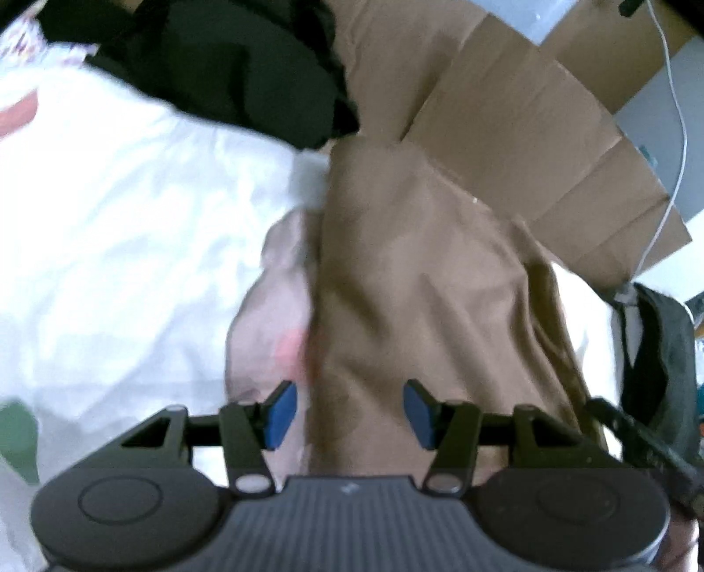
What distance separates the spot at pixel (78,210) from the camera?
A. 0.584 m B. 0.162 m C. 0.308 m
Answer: B. 0.162 m
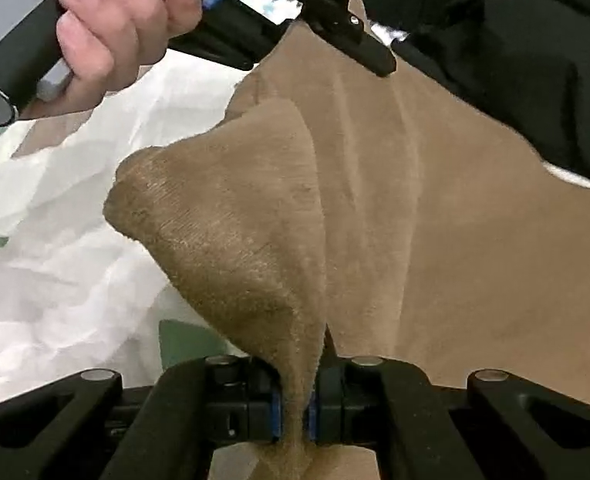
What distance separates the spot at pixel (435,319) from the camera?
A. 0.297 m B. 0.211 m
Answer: A. 0.297 m
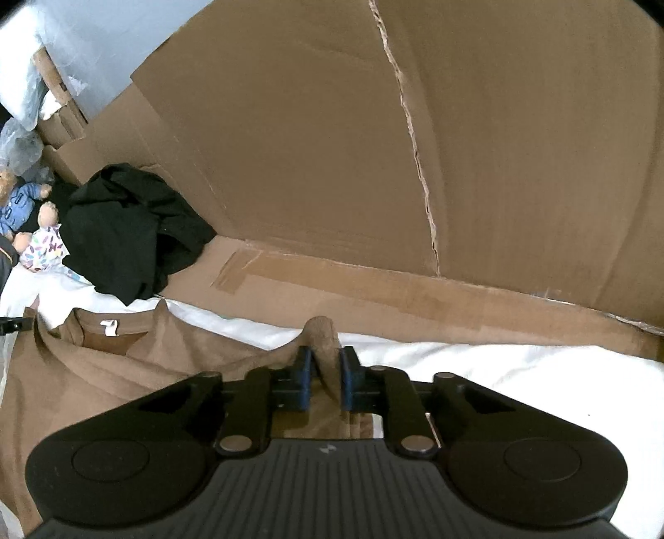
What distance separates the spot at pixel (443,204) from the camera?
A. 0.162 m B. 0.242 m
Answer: A. 0.162 m
